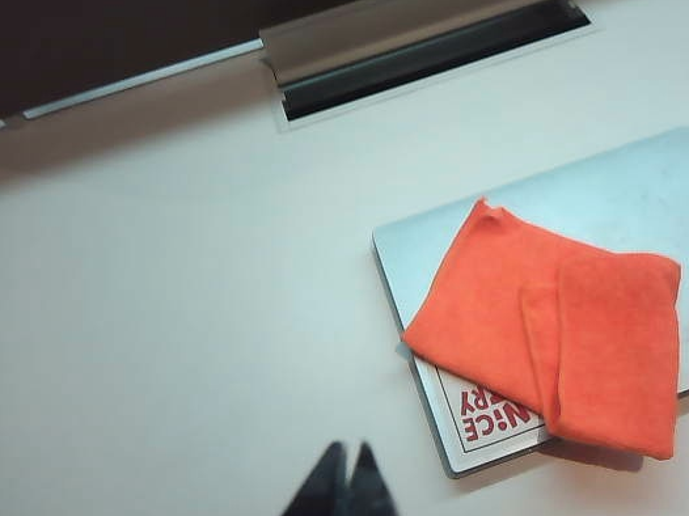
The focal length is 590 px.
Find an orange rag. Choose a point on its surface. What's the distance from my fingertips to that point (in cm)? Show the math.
Where the fingertips would meet: at (349, 466), depth: about 9.5 cm
Orange rag: at (556, 321), depth: about 46.6 cm
Forward = object depth - fingertip depth = 46.6 - 9.5 = 37.1 cm
Right of the fingertips: about 12.5 cm
Down from the fingertips: about 3.5 cm
Total distance = sqrt(forward^2 + right^2 + down^2) = sqrt(37.1^2 + 12.5^2 + 3.5^2) = 39.3 cm
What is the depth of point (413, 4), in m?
0.722
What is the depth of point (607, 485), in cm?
42.3
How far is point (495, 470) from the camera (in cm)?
43.9
